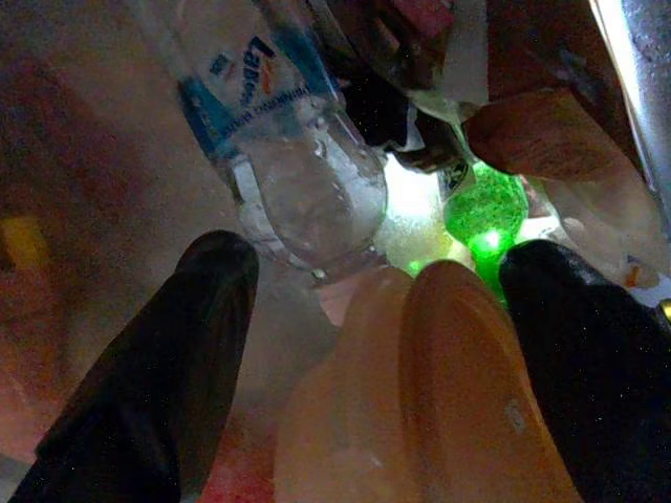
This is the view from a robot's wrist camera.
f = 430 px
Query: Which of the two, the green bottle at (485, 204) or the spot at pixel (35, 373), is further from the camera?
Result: The green bottle at (485, 204).
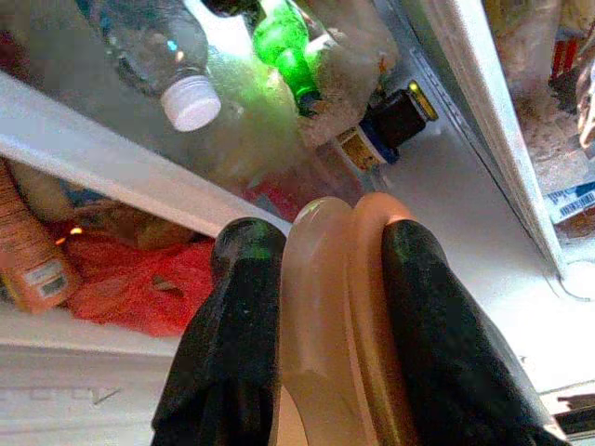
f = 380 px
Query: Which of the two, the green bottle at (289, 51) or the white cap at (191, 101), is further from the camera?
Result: The green bottle.
